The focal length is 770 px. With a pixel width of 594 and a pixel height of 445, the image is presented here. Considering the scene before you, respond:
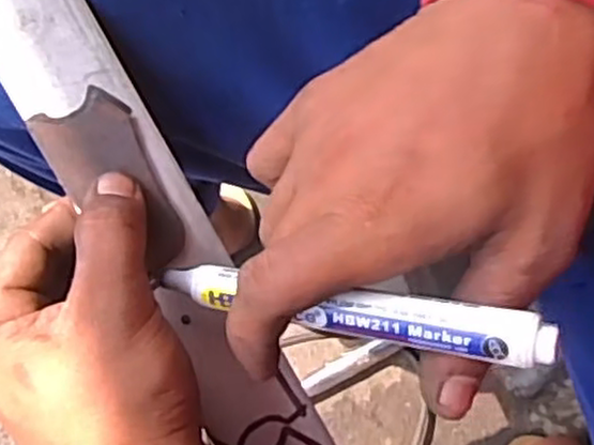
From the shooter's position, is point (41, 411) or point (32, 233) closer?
point (41, 411)

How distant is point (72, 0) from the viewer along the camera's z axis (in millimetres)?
273

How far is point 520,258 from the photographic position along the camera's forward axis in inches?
9.21

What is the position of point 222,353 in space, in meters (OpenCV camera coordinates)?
(-0.028, 0.049, 0.286)

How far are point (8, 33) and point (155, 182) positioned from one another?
73 mm

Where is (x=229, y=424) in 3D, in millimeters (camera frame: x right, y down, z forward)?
(-25, 75, 283)

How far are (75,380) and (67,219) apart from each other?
2.66 inches

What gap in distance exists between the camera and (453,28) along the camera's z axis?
24.1 centimetres

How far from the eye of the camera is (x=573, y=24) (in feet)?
0.771

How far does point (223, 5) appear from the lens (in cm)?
29.6

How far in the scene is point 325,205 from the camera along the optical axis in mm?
233

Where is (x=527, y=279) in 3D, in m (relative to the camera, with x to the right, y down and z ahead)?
(0.066, 0.017, 0.235)

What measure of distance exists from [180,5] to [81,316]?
0.127m

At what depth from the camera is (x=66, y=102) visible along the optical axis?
270mm

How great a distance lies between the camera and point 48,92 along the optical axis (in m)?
0.269

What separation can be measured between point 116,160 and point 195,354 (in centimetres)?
7.7

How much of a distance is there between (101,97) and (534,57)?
14.2 centimetres

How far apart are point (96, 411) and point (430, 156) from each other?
122mm

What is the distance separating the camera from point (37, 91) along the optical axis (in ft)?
0.880
